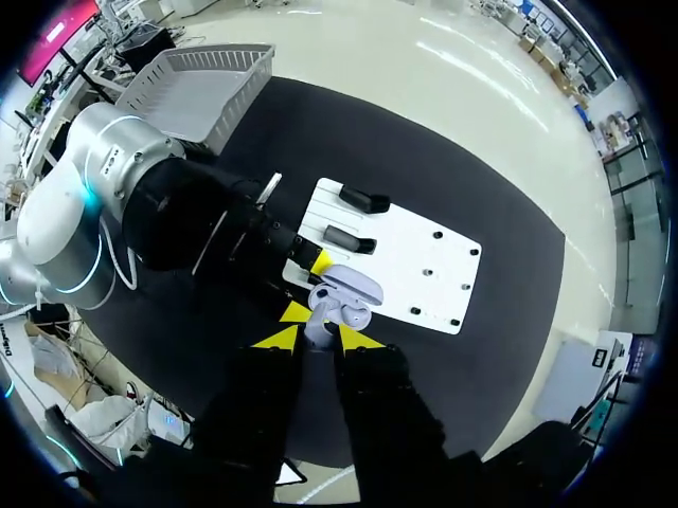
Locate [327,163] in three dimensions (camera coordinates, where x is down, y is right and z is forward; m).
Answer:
(-0.128, 0.002, 0.326)

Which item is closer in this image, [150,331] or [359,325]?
[359,325]

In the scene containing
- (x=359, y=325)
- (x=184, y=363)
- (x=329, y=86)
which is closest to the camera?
(x=359, y=325)

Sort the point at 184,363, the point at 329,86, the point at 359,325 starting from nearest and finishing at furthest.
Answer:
the point at 359,325
the point at 184,363
the point at 329,86

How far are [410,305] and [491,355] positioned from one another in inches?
8.98

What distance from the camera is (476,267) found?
314mm

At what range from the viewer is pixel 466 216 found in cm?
33.0

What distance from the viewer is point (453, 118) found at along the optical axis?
341mm

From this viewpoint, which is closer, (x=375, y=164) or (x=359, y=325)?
(x=359, y=325)

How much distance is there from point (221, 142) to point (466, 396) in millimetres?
633

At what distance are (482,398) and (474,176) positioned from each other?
44.9cm

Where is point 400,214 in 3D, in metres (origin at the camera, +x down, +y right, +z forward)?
(-0.049, 0.110, 0.317)

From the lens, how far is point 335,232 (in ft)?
0.931

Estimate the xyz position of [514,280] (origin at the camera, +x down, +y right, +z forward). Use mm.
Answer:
(67, 371, 323)

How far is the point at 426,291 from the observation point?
1.007 ft

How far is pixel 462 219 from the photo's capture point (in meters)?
0.328

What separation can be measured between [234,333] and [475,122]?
58.2 cm

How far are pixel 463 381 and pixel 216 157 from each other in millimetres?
586

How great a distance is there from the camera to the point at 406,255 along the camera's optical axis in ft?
1.019

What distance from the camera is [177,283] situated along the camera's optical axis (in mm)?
292

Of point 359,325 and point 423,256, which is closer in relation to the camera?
point 359,325

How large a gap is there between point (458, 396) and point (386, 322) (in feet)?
0.765

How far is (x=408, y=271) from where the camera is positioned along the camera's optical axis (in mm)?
308
